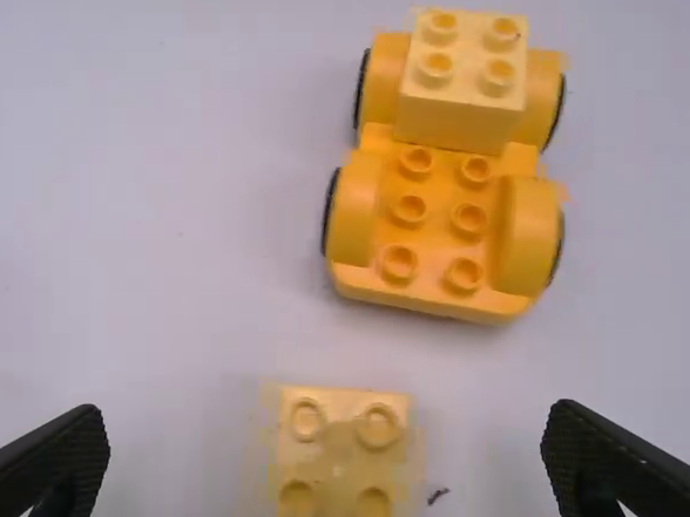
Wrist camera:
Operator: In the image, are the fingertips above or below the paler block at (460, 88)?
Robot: below
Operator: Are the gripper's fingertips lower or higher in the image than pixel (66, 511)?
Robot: higher
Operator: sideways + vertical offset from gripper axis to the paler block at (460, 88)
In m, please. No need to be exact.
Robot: 0.04 to the right, 0.06 up
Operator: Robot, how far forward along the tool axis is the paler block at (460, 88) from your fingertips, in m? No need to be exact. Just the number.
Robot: 0.06
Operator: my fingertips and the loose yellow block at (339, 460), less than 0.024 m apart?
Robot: yep
